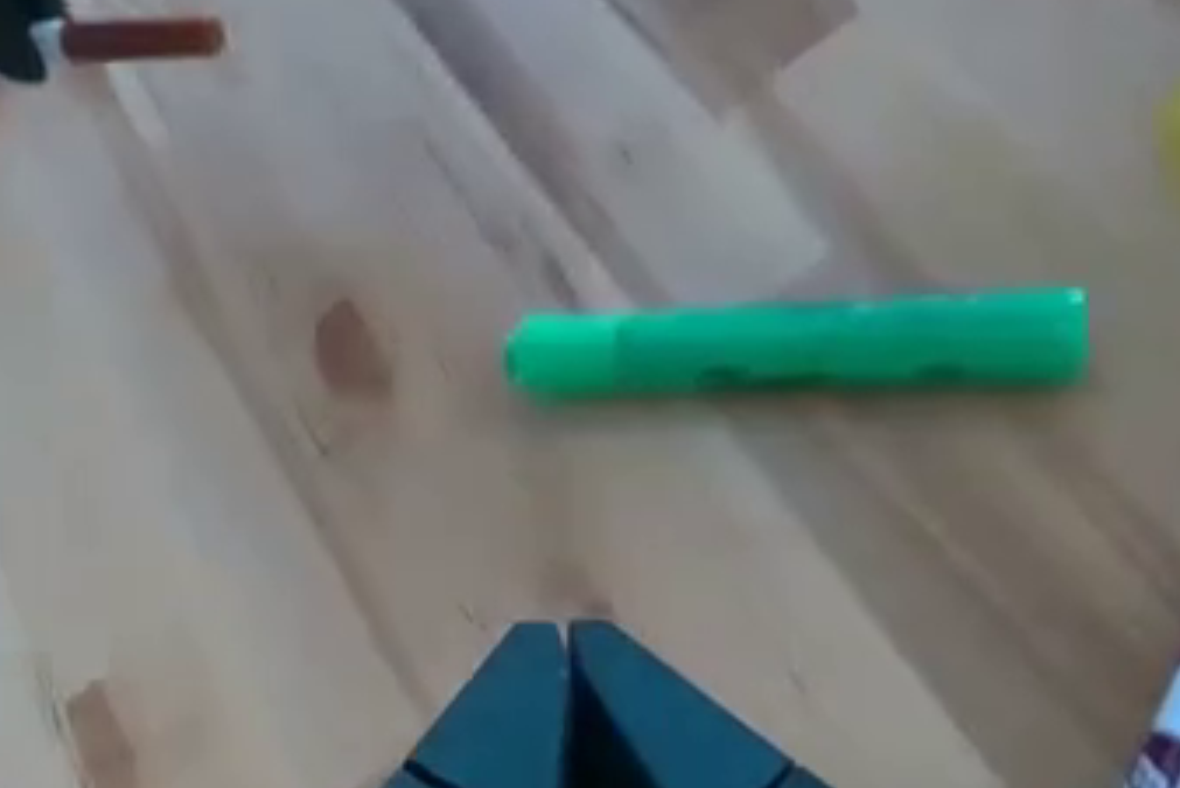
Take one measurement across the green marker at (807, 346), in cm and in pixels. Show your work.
Actual size ≈ 12.0 cm
Endpoints: (505, 359), (1086, 334)
Size in the image = √((1086 − 505)² + (359 − 334)²) = 582 px
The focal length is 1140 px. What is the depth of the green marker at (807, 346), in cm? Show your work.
Depth = focal length × actual size / size in the image = 1140 × 12.0 / 582 = 23.5 cm
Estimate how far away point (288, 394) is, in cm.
30.1
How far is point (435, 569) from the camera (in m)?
0.268
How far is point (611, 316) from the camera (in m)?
0.259
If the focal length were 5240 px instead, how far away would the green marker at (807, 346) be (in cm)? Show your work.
Depth = focal length × actual size / size in the image = 5240 × 12.0 / 582 = 108.0 cm
